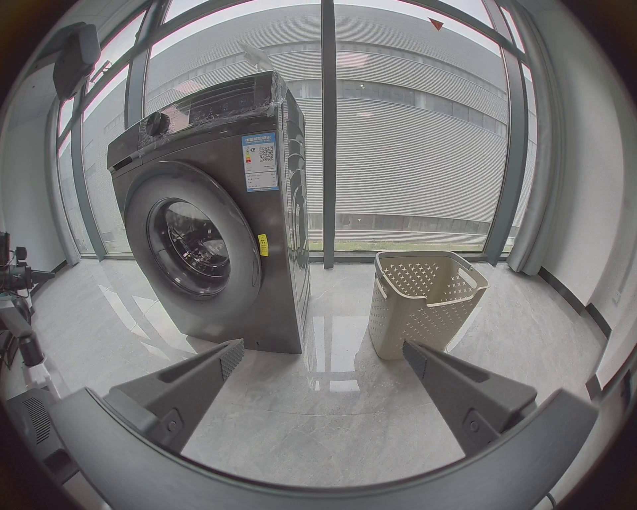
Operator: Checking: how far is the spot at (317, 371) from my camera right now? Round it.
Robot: 22 in
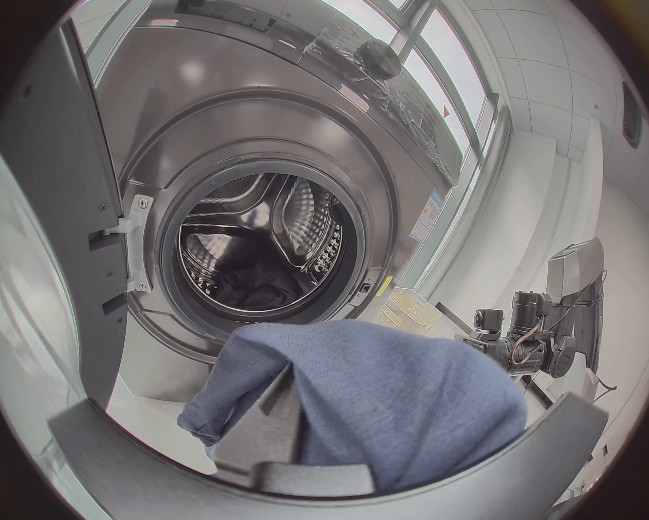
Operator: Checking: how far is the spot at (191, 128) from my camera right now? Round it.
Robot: 5 in
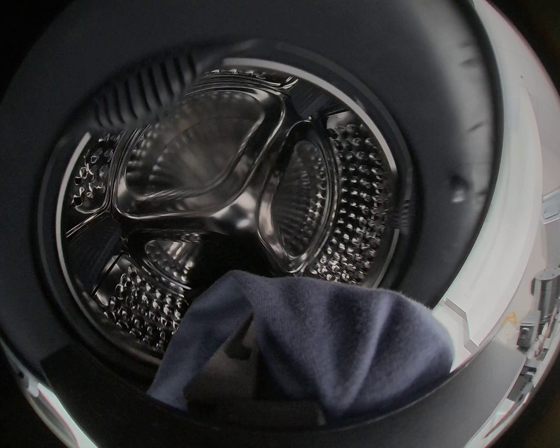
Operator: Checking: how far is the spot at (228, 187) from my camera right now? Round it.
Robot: 10 in
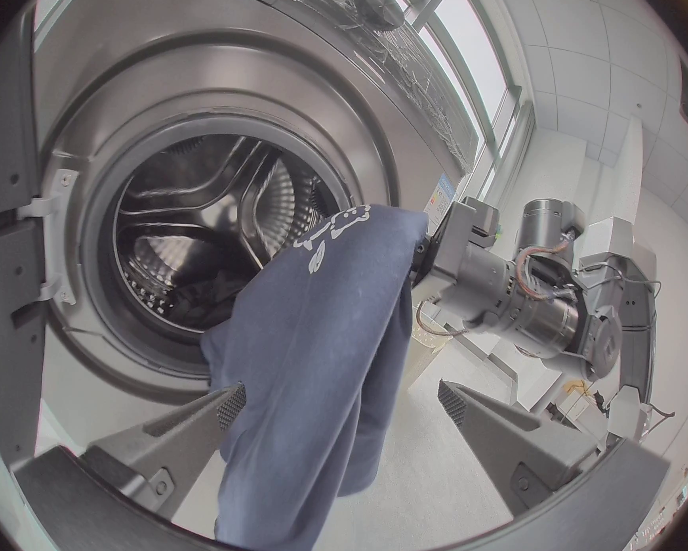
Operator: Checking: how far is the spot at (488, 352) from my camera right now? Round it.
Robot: 74 in
